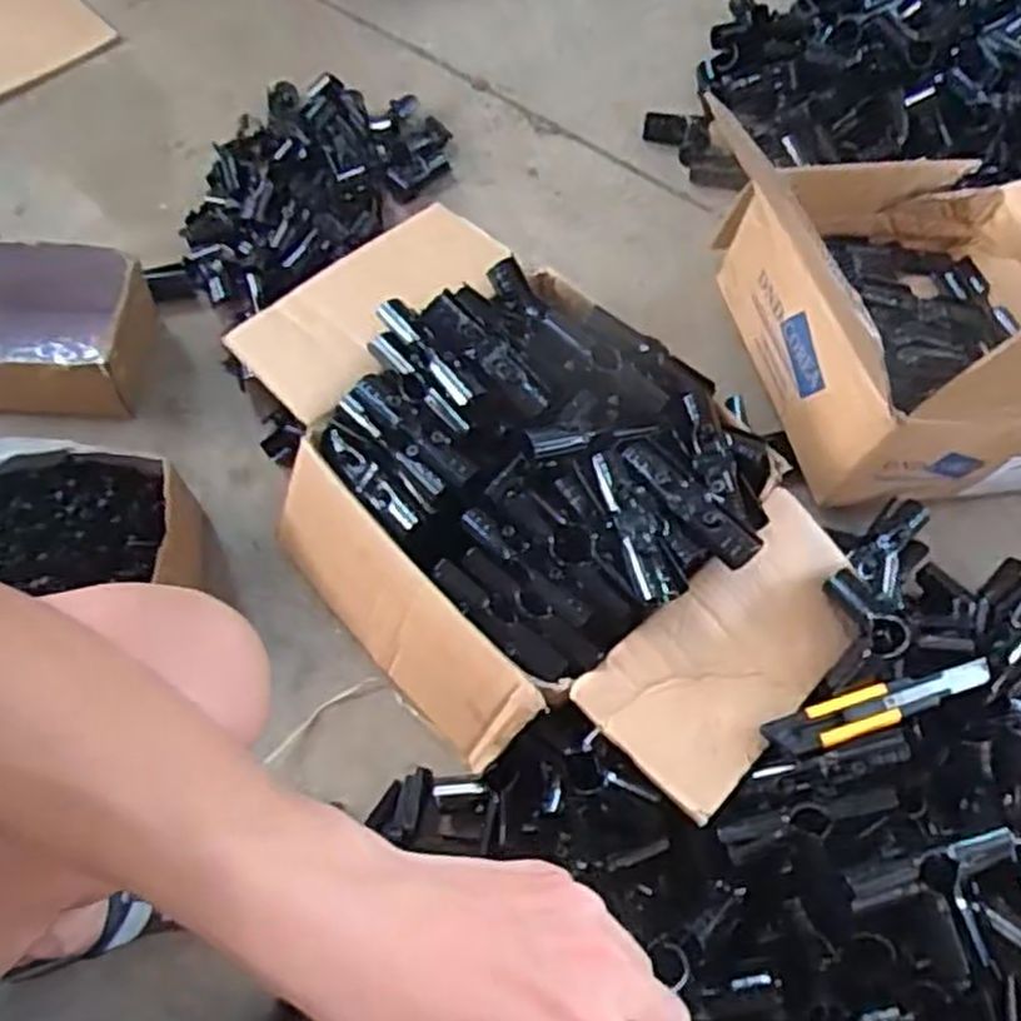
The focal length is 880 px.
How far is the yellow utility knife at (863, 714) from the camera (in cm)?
67.8
